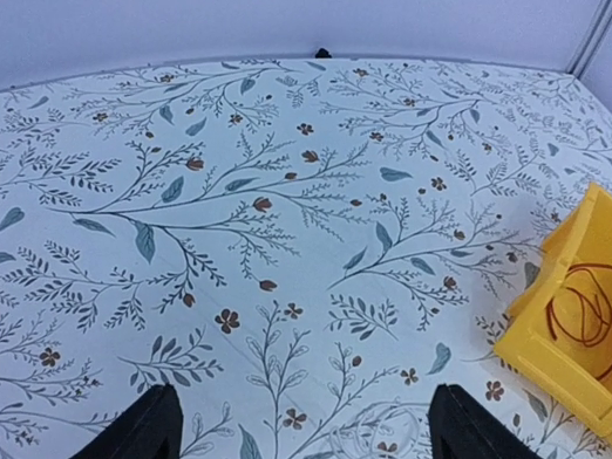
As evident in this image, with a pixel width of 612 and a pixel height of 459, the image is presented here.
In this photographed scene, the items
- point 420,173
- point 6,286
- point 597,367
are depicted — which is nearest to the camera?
point 6,286

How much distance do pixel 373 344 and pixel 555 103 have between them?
0.518 meters

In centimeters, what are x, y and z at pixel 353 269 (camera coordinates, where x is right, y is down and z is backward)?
(3.6, 3.1, -30.2)

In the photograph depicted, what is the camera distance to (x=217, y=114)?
387mm

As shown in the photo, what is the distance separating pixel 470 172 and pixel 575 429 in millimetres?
268

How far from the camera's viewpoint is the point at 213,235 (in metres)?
0.301

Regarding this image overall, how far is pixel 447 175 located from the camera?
0.382 meters

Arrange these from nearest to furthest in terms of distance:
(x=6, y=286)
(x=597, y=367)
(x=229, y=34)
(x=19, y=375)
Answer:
(x=19, y=375), (x=6, y=286), (x=597, y=367), (x=229, y=34)

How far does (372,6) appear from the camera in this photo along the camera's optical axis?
1.552ft

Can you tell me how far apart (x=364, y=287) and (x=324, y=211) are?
0.075 meters

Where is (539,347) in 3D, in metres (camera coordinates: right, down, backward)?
(0.159, 0.082, -0.233)

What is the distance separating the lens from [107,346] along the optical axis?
0.237m

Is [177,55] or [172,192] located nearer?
[172,192]

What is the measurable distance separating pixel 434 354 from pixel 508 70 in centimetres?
51.7

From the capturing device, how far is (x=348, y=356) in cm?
26.0

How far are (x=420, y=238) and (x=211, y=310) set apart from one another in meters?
0.179

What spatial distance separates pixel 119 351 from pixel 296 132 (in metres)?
0.257

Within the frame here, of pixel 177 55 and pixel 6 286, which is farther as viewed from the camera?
pixel 177 55

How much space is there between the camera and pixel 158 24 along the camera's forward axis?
41.3cm

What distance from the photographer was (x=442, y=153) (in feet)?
1.313

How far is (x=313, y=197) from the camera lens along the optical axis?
1.111ft

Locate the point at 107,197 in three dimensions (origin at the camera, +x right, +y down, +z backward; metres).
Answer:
(-0.166, -0.025, -0.306)

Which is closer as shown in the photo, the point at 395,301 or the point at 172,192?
the point at 395,301
